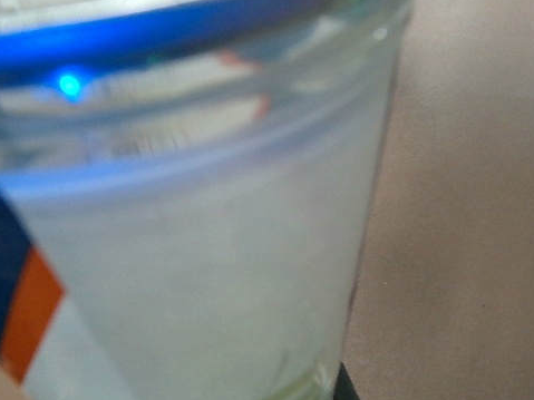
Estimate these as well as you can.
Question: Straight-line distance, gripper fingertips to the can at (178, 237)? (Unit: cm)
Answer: roughly 10.6 cm

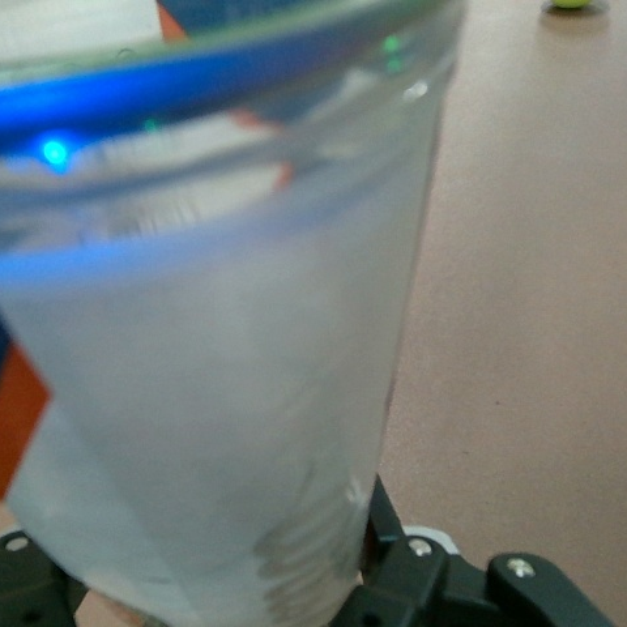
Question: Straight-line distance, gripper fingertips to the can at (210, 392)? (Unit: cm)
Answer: roughly 10.3 cm

